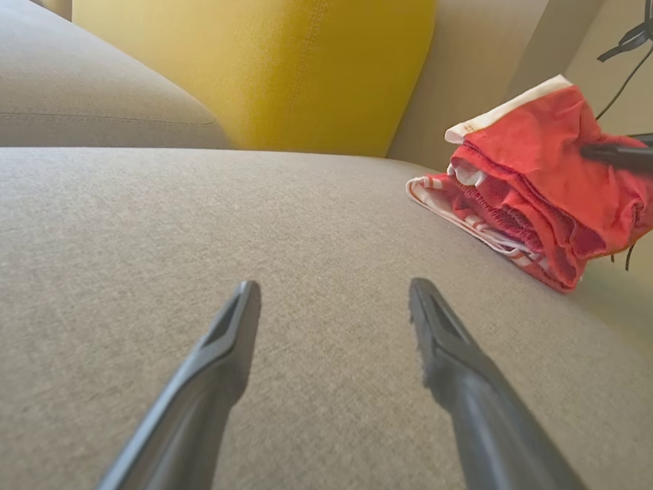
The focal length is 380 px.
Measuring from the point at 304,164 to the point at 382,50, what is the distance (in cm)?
38.7

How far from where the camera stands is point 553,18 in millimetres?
631

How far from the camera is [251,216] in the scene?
0.765 feet

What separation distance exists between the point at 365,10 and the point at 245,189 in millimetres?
469

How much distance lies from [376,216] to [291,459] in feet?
0.72

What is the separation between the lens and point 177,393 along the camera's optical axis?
0.227ft

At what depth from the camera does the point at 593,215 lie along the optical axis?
0.27 m

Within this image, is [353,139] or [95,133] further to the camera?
[353,139]

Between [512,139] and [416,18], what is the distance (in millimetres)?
462

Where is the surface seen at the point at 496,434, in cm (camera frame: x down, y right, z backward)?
(3.2, 2.8, -6.1)

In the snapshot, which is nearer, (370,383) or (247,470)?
(247,470)

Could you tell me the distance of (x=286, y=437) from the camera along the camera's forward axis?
11.4 centimetres

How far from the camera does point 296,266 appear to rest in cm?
19.9

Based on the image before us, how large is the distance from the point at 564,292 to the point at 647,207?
0.09 metres

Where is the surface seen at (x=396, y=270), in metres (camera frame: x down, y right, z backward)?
(0.016, 0.043, -0.234)

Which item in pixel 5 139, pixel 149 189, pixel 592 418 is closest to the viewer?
pixel 592 418

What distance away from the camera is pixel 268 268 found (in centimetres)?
18.9

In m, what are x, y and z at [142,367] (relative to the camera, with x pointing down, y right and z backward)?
(0.039, -0.059, -0.118)

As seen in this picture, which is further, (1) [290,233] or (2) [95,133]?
(2) [95,133]

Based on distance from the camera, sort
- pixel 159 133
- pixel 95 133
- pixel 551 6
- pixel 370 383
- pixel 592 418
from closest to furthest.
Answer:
1. pixel 370 383
2. pixel 592 418
3. pixel 95 133
4. pixel 159 133
5. pixel 551 6

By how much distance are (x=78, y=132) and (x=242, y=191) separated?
0.31m

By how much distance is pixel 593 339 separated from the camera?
253mm

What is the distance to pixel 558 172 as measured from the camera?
0.29 metres
